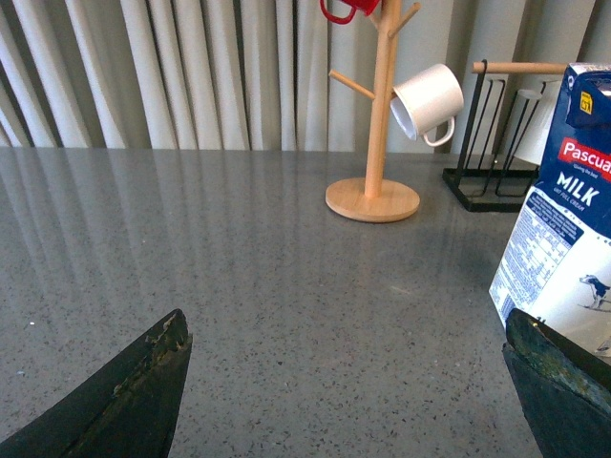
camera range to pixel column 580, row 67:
24.2 cm.
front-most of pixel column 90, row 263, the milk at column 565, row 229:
The milk at column 565, row 229.
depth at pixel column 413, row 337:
30.7 cm.
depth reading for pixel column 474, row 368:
27.9 cm.
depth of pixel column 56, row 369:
27.2 cm.
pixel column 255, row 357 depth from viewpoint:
28.5 cm.
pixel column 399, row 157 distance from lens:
71.6 cm.
